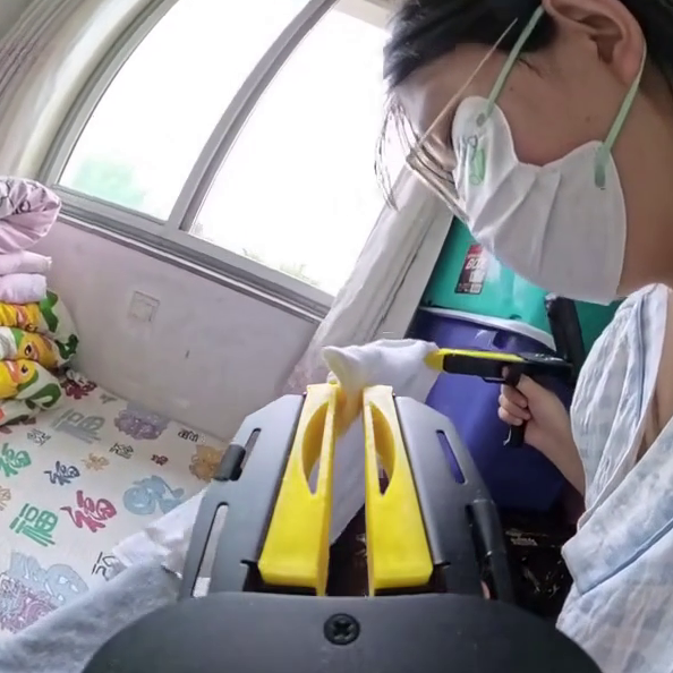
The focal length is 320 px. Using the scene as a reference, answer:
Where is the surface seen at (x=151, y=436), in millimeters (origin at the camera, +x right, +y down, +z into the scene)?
(-611, 308, 904)

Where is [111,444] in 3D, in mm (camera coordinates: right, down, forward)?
(-681, 299, 780)

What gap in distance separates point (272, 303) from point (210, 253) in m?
0.34

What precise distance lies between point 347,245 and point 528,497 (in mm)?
1073

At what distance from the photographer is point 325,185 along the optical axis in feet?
4.00

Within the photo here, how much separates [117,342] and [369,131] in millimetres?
1277

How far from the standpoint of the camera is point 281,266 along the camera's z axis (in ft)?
4.13

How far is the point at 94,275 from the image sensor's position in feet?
3.16

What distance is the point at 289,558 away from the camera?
2.30 inches

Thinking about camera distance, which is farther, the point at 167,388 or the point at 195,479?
the point at 167,388

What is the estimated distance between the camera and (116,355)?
101.5 cm

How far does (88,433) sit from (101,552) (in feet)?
1.50

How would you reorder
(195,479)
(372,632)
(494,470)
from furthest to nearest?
(195,479) > (494,470) > (372,632)

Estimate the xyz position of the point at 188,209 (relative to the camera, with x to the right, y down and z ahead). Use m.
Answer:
(-0.607, -0.536, 1.195)

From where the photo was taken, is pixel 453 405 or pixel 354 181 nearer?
pixel 453 405

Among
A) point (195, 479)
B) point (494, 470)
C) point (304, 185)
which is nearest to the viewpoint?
point (494, 470)

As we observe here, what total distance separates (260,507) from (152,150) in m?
1.59

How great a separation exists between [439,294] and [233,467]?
0.80 meters

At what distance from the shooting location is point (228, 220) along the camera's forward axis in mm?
1223

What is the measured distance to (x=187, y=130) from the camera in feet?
3.75

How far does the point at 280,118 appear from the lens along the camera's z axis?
115.6 centimetres

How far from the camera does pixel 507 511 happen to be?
498mm
